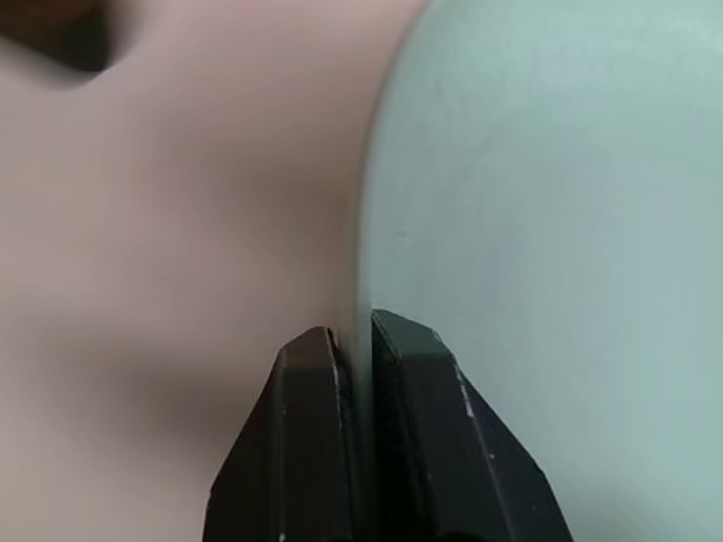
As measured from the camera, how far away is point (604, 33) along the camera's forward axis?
0.150 metres

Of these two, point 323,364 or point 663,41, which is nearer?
point 323,364

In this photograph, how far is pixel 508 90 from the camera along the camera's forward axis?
0.135m

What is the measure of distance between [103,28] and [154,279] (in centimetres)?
6.8

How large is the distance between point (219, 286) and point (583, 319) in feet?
0.235

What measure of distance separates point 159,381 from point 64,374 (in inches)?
0.74

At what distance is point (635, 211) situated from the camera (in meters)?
0.145

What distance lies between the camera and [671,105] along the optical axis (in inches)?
6.23

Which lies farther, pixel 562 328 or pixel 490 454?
pixel 562 328

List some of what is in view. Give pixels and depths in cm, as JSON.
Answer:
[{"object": "green plate", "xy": [594, 235], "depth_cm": 13.7}]

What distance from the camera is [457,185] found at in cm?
12.4

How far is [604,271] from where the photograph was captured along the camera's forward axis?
13.4 cm

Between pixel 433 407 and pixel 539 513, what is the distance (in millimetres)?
15

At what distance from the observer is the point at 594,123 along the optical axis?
5.74 inches

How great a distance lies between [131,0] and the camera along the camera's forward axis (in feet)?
0.521

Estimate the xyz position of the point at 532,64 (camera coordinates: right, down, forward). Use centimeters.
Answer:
(3.5, -4.3, 13.9)

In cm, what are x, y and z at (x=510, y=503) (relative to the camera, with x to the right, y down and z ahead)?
(1.4, 2.3, 6.4)

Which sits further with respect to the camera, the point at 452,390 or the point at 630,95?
the point at 630,95
